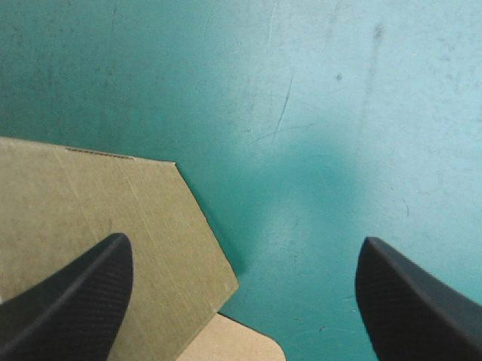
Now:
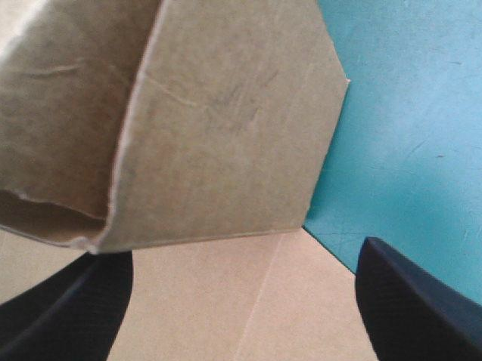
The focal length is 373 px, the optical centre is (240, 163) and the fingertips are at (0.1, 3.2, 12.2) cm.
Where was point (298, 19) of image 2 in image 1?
[92, 177]
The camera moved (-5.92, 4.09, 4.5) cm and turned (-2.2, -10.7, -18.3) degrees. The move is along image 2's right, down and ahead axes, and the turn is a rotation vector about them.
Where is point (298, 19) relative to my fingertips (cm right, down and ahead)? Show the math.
Same point in image 1: (92, 177)
Lens distortion: small
With the camera's turn undone = (92, 177) rotated by (2.2, 10.7, 18.3) degrees = (172, 128)
Shift in x = 172 - 298 = -126 px
Pixels from centre = 172 - 240 = -68 px
Depth = (focal length · move right - pixels from centre · move ahead) / shift = (373 · (-5.92) - (-68) · 4.5) / (-126) = (-2208.16 - (-306)) / (-126) = -1902.16 / (-126) = 15.1 cm
Right of the camera = (x - centre x) · depth / focal length = (298 - 240) · 15.1 / 373 = 2.3 cm
Down from the camera = (y - centre y) · depth / focal length = (19 - 163) · 15.1 / 373 = -5.8 cm
Offset = (right, down, depth) - fingertips = (2.3, -5.8, 15.1) - (0.1, 3.2, 12.2) = (2.2, -9.0, 2.9) cm
Between the fingers? no
